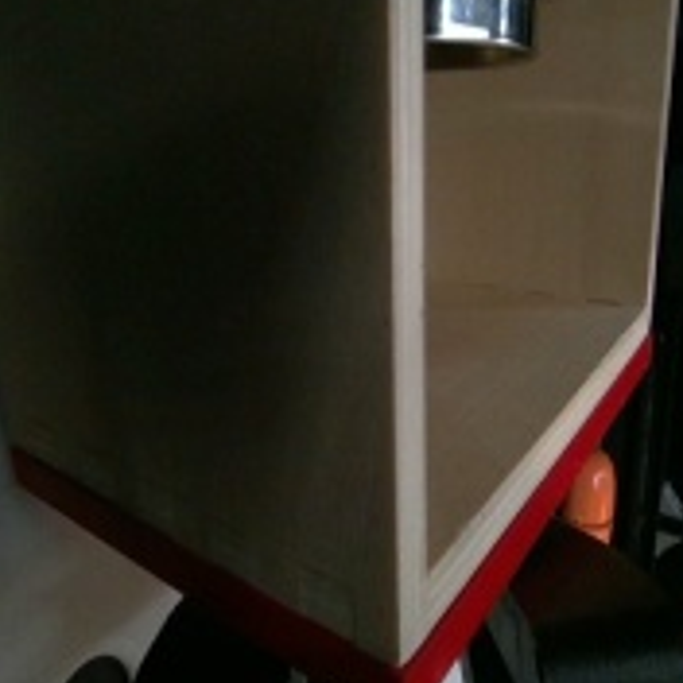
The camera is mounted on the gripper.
Depth to the surface at <331, 549>, please. In m, please. Round it. Number only.
0.06
Can you measure the surface at <331, 549> to the surface at <421, 584>? In m, please. Round it. Number only.
0.01
How far off is the surface at <211, 289> from the surface at <13, 541>? In m, please. Round it. Number only.
0.07
Distance, the surface at <161, 514> to the surface at <529, 626>? In m, please. Round it. Number only.
0.05
From where this photo was taken, how far away is the surface at <161, 514>? In m, please. Round it. Number only.
0.08
